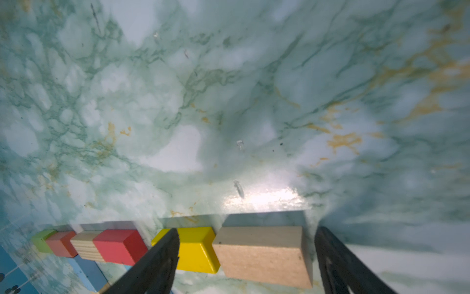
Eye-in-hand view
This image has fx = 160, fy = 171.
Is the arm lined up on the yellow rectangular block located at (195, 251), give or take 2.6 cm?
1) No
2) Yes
1) No
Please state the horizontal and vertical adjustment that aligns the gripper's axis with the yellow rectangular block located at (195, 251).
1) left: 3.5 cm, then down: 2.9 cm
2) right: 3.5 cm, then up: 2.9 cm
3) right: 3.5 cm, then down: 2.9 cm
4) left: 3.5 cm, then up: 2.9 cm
1) left: 3.5 cm, then down: 2.9 cm
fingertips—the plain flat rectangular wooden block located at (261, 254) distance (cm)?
1.4 cm.
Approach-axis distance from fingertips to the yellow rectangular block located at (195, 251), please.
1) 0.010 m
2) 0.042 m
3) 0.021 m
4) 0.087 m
1) 0.010 m
